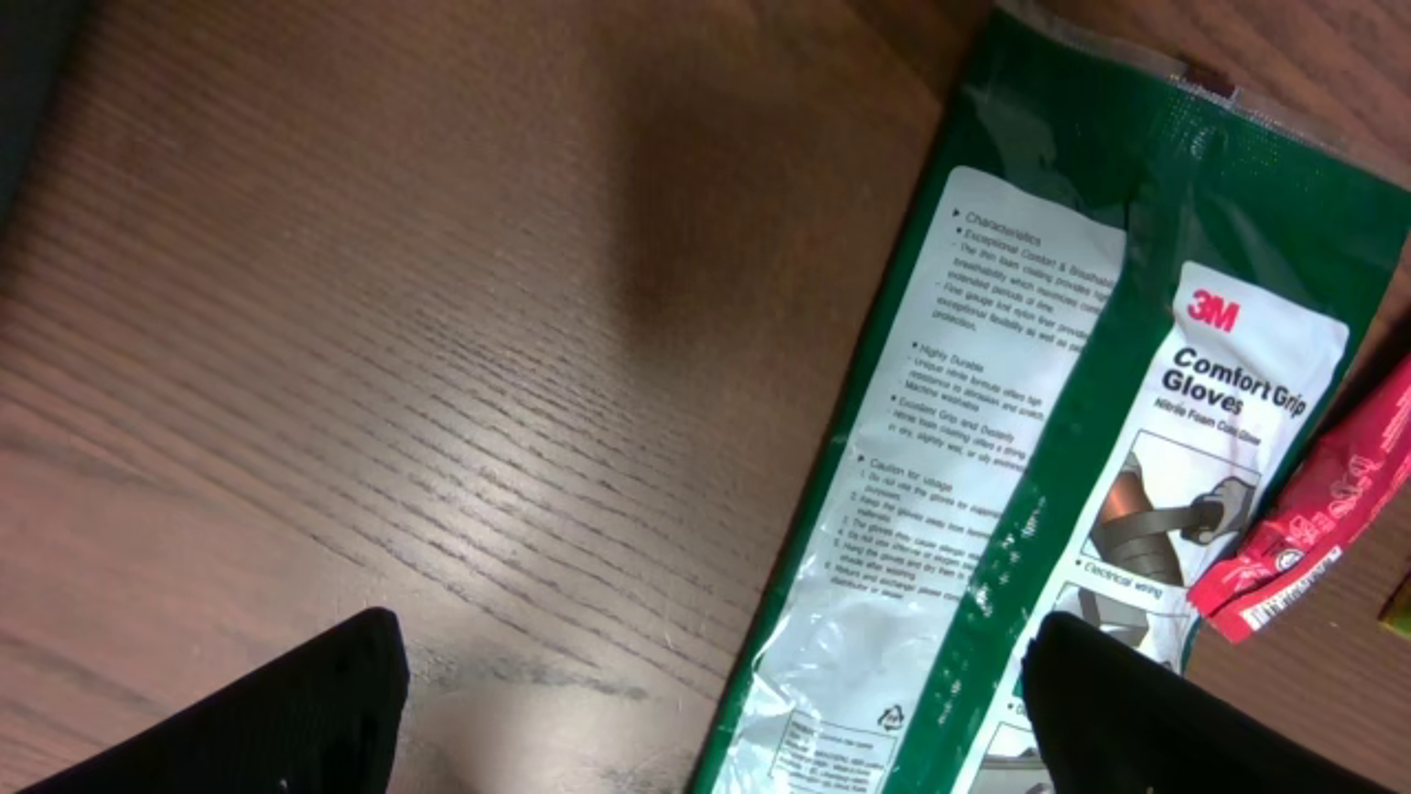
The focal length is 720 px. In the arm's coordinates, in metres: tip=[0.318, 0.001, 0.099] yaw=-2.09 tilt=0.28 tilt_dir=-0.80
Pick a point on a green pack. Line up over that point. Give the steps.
Green pack: at (1149, 245)
Going straight down, the gripper lands at: (676, 444)
Error right in the picture ~ 0.125 m
Error up in the picture ~ 0.056 m
Picture right, in the arm's axes = (cos(yaw), sin(yaw)) = (cos(-2.09), sin(-2.09)) = (-0.496, -0.868)
Picture up, in the arm's axes = (-sin(yaw), cos(yaw)) = (0.868, -0.496)
Move = error right * picture right + error up * picture up = 0.125 * (-0.496, -0.868) + 0.056 * (0.868, -0.496) = (-0.013, -0.136) m
Goal = tip + move = (0.318, 0.001) + (-0.013, -0.136) = (0.305, -0.135) m
Length of the move = sqrt((-0.013)**2 + (-0.136)**2) = 0.137 m
Lined up already (within 0.02 m)? 0.137 >= 0.02, so no
